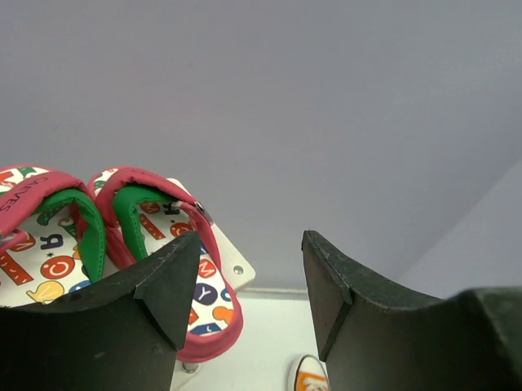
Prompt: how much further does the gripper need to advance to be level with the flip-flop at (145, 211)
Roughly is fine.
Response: 11 cm

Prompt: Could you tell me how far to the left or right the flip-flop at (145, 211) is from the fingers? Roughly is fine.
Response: 11 cm left

